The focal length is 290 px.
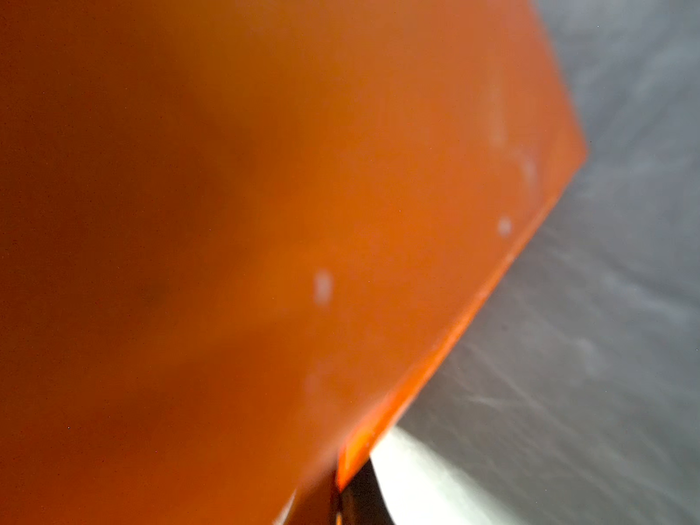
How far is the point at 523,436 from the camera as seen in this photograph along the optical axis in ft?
0.215

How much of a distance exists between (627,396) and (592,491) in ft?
0.076

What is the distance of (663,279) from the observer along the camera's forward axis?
0.137 ft

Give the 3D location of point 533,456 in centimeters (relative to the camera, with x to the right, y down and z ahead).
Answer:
(3.9, 3.8, 6.5)

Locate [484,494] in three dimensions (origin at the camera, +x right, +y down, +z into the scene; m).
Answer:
(0.035, 0.056, 0.079)

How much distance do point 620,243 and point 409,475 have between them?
92 millimetres

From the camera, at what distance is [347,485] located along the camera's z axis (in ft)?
0.214

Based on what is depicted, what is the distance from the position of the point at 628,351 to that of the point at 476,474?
51mm

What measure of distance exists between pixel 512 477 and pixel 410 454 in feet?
0.107

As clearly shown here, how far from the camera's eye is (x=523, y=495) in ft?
0.233

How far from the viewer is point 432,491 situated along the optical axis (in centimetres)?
9.5

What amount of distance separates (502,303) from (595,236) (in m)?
0.019

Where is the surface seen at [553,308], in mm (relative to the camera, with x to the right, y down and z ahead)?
(35, 7, 52)

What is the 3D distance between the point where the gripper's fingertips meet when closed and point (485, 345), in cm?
5.6

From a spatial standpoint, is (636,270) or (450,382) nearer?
(636,270)

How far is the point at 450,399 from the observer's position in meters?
0.076

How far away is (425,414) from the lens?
0.085m

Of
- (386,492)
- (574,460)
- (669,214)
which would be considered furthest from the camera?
(386,492)

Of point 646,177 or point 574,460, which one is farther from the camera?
point 574,460

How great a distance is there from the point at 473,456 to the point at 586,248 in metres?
0.058

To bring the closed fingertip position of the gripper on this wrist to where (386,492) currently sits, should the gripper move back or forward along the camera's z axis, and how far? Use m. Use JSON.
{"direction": "forward", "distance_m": 0.020}

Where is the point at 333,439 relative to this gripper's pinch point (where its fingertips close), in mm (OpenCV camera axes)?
(1, -11, -29)

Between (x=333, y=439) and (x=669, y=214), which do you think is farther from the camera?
(x=333, y=439)

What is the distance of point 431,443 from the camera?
0.286 ft

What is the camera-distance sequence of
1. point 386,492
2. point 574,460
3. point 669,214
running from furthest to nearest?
point 386,492 > point 574,460 > point 669,214

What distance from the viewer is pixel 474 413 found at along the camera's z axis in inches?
2.85
